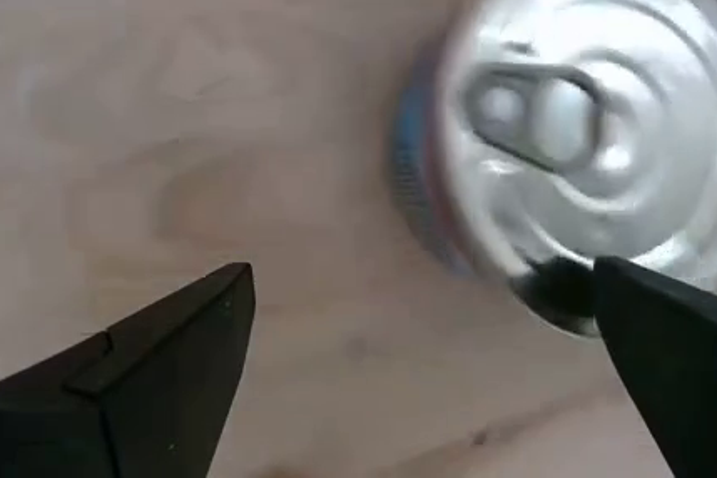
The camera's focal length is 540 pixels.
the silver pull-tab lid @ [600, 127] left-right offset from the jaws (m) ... right: 0.04
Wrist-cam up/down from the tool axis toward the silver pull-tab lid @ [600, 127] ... up
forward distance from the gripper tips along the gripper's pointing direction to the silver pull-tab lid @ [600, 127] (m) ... 0.02
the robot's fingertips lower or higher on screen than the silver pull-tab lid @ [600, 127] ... lower
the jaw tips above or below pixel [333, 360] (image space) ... above
